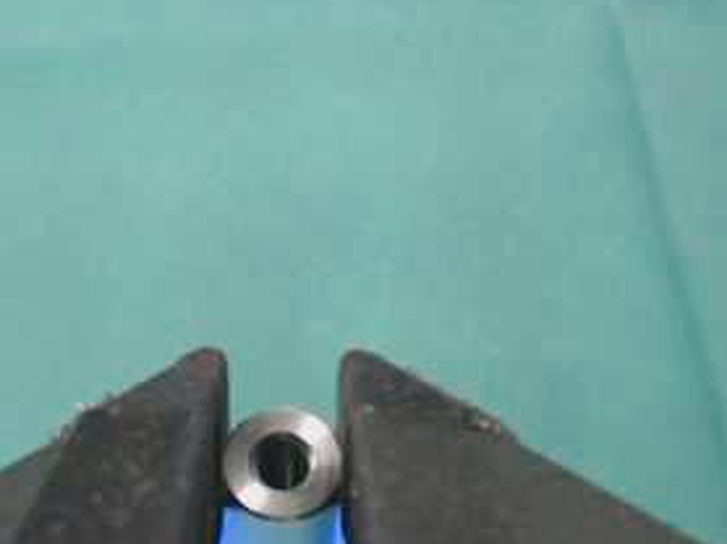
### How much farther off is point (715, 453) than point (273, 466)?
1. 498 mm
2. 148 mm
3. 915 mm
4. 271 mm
2

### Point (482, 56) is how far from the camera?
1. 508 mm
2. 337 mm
2

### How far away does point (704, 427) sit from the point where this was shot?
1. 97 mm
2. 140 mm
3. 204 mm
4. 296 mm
4

